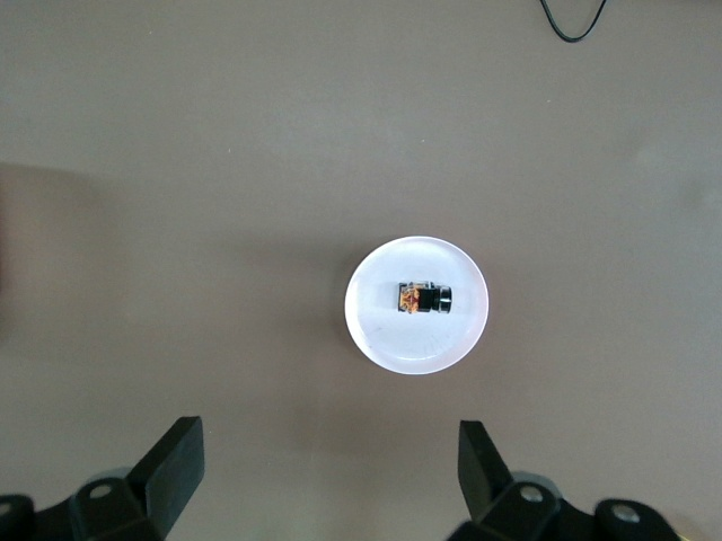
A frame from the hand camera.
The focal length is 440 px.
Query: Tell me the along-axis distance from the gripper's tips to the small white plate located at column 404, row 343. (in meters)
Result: 0.419 m ahead.
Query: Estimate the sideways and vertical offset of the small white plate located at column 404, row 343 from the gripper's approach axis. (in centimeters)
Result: It's 7.0 cm to the right and 8.5 cm down in the gripper's frame.
